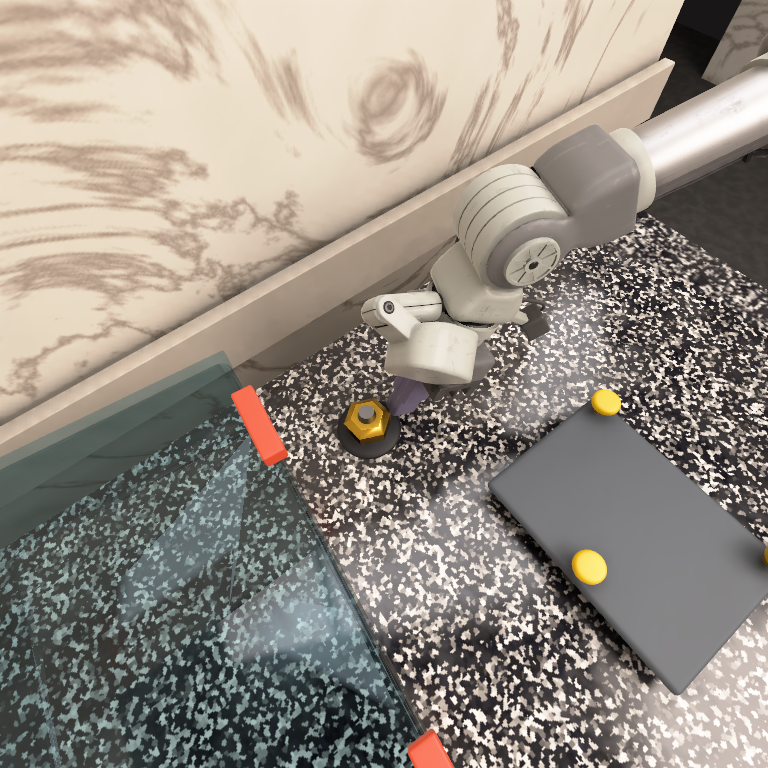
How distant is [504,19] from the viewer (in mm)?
555

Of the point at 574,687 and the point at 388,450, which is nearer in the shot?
the point at 574,687

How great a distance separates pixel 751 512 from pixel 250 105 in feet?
2.072

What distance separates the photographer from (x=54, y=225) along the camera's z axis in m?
0.410

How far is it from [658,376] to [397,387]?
0.312 m

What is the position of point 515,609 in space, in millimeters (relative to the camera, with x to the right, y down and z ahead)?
(121, 208, 428)

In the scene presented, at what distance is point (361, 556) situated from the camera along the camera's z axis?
456 millimetres

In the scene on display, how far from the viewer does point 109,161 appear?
401 mm

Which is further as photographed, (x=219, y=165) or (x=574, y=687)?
(x=219, y=165)

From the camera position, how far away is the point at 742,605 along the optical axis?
394 millimetres

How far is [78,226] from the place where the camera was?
423 mm

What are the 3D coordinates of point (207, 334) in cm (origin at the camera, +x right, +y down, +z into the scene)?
(-21.8, -6.1, 57.3)

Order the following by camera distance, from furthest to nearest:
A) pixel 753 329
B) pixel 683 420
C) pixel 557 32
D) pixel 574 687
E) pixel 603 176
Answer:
pixel 557 32 > pixel 753 329 > pixel 683 420 > pixel 574 687 > pixel 603 176

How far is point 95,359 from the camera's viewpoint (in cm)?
53.5

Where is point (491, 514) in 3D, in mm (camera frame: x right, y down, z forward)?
(109, 133, 471)

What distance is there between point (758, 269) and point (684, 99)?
108.5cm

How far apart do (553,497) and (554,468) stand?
0.097 feet

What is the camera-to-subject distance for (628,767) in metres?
0.370

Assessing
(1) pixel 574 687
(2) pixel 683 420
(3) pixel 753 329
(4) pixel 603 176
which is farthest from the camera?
(3) pixel 753 329

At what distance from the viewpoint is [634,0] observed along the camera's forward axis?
67.4 cm

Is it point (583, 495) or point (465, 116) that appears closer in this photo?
point (583, 495)

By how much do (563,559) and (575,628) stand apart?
0.064 metres
